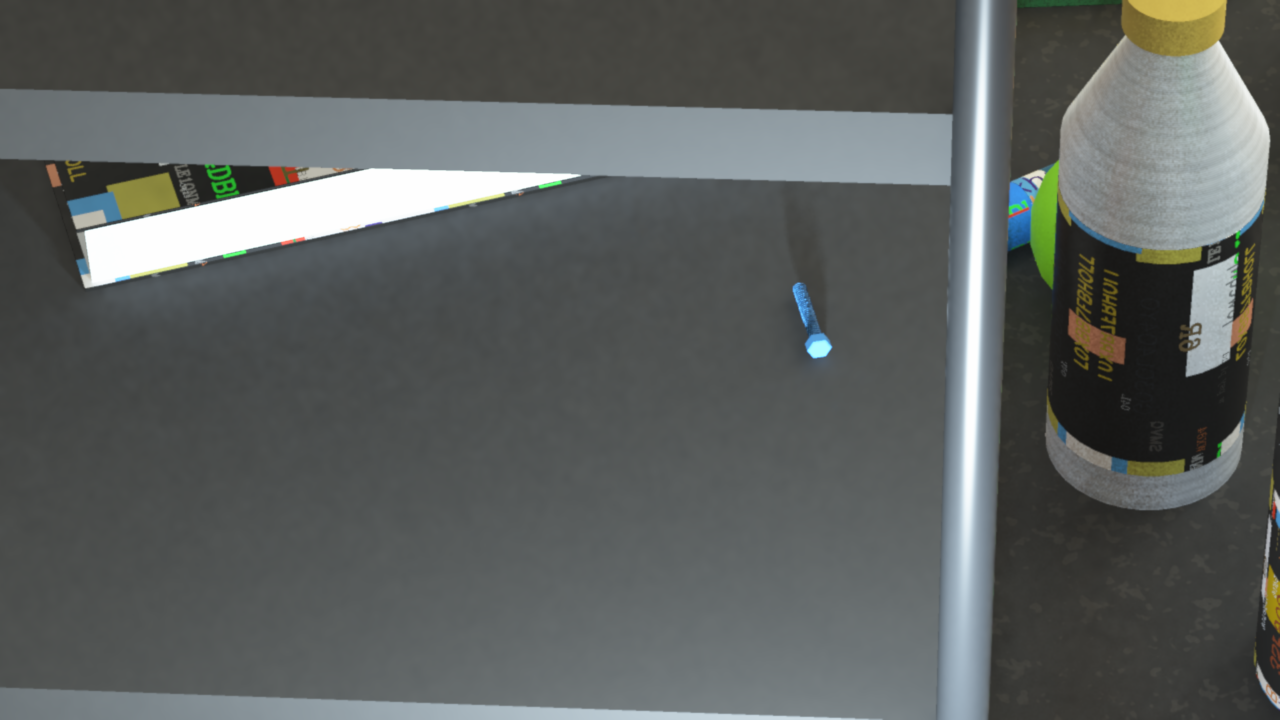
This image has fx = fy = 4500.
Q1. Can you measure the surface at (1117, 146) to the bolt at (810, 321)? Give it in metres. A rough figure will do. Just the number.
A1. 0.4

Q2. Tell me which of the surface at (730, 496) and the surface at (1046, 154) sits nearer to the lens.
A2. surface at (730, 496)

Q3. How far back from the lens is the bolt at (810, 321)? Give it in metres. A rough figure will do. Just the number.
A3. 1.0

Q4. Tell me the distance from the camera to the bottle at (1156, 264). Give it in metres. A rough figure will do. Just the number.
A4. 1.3

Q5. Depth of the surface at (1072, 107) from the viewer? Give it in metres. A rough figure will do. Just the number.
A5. 1.3

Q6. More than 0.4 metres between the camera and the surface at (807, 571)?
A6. yes

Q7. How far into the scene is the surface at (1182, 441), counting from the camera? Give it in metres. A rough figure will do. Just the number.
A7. 1.4

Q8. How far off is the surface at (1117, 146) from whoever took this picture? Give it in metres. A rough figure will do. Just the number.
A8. 1.3

